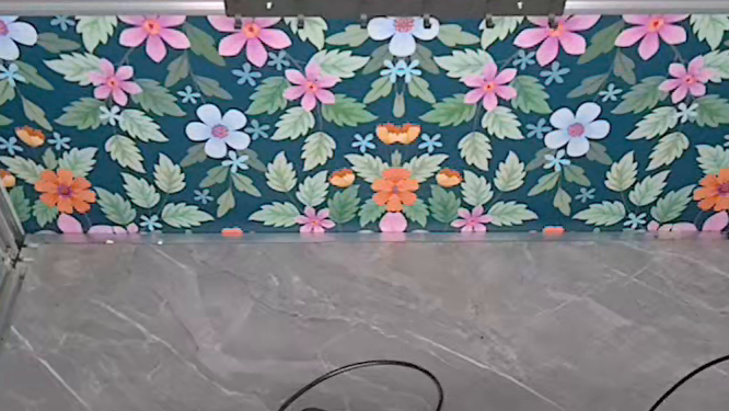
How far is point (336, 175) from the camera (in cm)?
118.1
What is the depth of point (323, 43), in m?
1.019
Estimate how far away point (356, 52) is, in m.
1.034
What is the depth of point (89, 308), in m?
1.155
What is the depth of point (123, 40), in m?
1.008
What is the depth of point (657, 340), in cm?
111.6
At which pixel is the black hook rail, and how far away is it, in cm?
(430, 3), 93.3 cm
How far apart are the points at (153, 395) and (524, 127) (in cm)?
62.6
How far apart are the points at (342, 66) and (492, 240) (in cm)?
36.8
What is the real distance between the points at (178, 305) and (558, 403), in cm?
54.8
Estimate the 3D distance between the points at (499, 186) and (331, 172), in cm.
25.3
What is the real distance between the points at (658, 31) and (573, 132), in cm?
17.2
